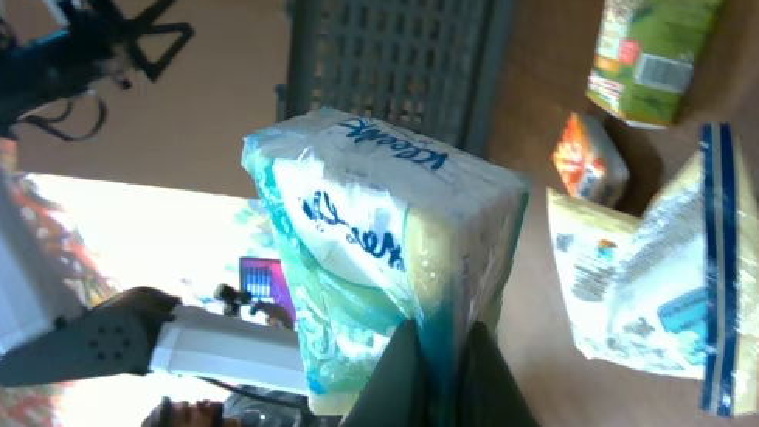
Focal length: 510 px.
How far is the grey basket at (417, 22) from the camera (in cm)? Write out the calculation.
True size ≈ 28.3 cm
Opposite edges: (289, 0), (504, 38)
Size in pixels = √((504 − 289)² + (38 − 0)²) = 218 px
Distance = focal length × true size / size in pixels = 510 × 28.3 / 218 = 66.2 cm
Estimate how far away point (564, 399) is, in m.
0.44
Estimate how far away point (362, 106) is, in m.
0.65
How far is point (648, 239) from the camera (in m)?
0.26
